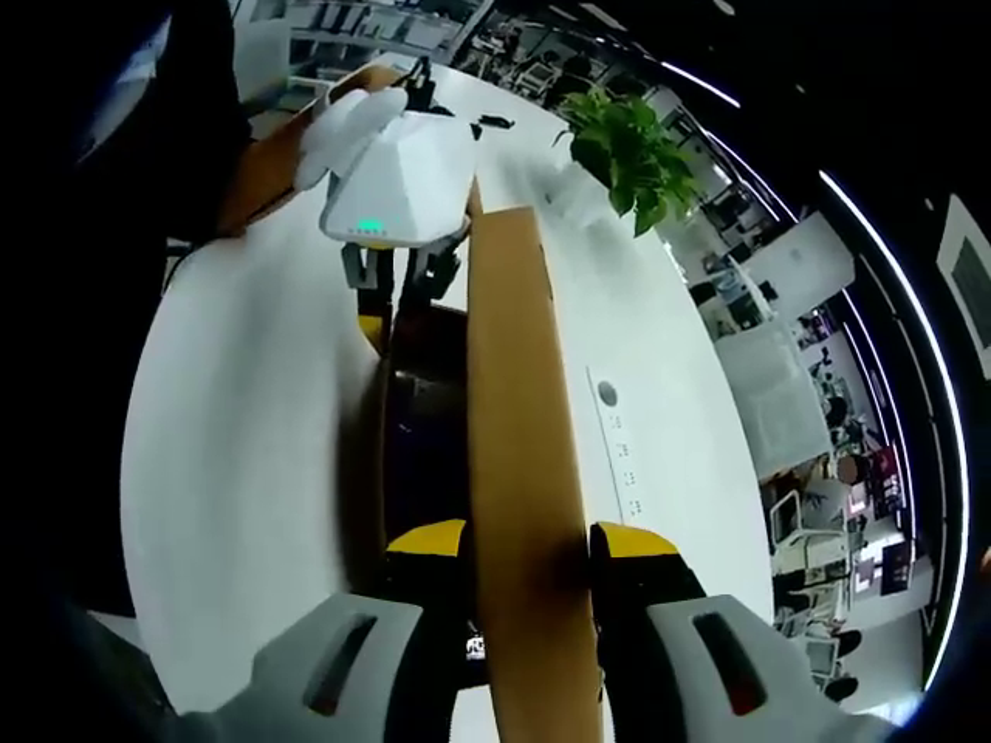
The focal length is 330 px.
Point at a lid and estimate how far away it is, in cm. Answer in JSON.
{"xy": [519, 387], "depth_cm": 14.0}
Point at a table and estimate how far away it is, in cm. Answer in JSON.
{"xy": [248, 403], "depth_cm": 21.4}
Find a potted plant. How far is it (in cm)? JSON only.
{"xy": [627, 147], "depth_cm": 48.1}
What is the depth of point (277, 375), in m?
0.240
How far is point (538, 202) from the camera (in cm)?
63.7
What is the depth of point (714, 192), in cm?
436.0
